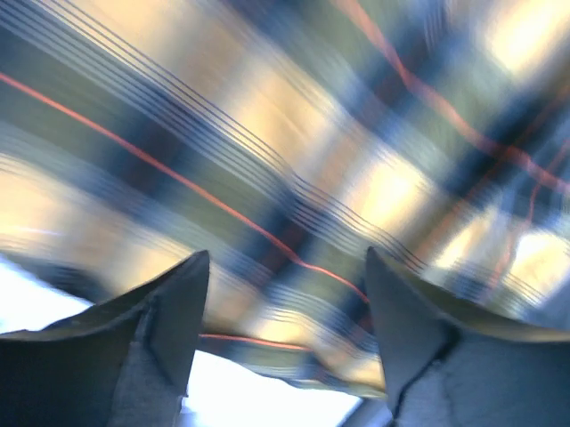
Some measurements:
Given pixel (93, 110) and pixel (319, 245), return the one closer to the camera. Answer in a sentence. Weighing pixel (93, 110) against pixel (319, 245) for camera distance, the nearer is pixel (93, 110).
Given pixel (440, 308) and pixel (397, 200), return the one closer to the camera. Answer in a sentence. Weighing pixel (440, 308) against pixel (397, 200) for camera distance, the nearer is pixel (440, 308).
Given pixel (31, 130) and pixel (70, 309), return the one closer to the camera. Answer in a sentence. Weighing pixel (31, 130) against pixel (70, 309) for camera distance, the nearer is pixel (31, 130).
